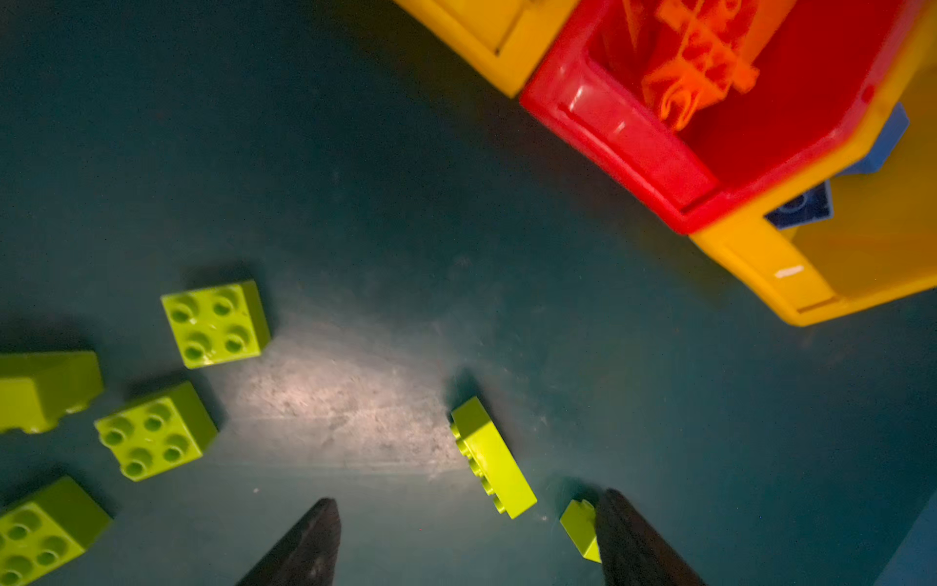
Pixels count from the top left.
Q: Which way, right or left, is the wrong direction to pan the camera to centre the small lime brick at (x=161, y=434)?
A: right
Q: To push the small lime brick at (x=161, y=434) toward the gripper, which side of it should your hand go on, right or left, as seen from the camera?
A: left
